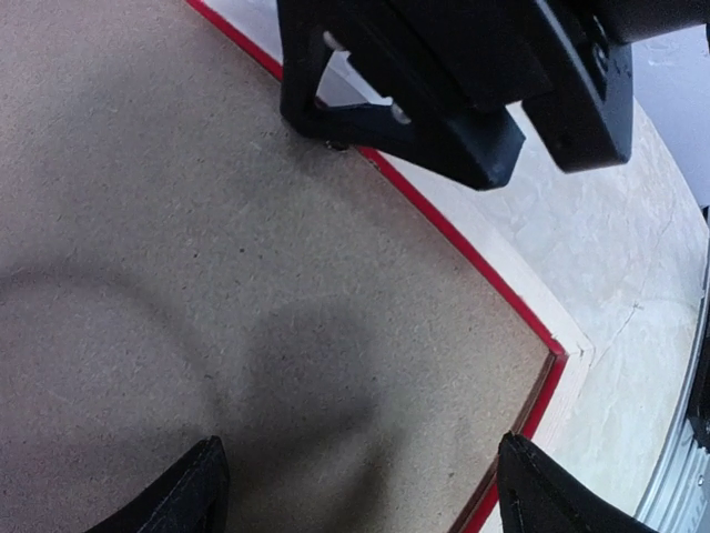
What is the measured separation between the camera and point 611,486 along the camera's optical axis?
0.165m

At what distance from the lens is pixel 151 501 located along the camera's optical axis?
61mm

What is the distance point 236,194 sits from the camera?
120 mm

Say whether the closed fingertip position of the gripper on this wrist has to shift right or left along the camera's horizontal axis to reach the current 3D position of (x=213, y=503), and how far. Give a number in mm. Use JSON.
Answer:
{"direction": "left", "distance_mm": 38}

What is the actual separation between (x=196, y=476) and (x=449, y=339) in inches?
3.91

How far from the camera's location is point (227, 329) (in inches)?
4.35

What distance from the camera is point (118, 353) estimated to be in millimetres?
95

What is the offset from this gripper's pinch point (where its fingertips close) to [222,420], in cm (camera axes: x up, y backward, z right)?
(0.7, -0.9, -4.0)

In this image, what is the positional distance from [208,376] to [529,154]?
0.632 feet

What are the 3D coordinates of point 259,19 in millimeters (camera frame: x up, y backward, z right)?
(97, -130, -38)

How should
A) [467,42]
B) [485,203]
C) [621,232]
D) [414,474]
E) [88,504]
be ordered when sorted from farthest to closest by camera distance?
[621,232], [485,203], [414,474], [88,504], [467,42]

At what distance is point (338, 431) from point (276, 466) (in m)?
0.023

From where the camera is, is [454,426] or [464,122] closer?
[464,122]

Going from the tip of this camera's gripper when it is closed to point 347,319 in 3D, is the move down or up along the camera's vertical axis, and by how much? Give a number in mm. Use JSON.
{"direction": "up", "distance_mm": 34}

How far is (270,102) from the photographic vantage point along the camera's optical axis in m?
0.131

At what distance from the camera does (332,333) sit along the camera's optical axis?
0.405 ft

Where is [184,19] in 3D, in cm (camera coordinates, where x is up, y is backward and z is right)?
(10.0, -12.5, -6.9)

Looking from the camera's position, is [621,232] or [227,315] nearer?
[227,315]

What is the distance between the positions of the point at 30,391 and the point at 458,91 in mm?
134

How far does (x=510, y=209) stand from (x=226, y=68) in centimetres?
14.1

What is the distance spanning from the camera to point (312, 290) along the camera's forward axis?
12.4 centimetres

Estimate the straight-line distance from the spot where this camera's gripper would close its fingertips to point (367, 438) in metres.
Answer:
0.026

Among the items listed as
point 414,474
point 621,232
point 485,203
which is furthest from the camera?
point 621,232

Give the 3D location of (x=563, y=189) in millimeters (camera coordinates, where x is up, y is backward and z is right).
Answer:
(45, -203, 120)

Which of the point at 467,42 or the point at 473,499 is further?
the point at 473,499

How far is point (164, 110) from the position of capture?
0.115m

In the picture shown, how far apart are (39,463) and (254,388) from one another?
0.072 m
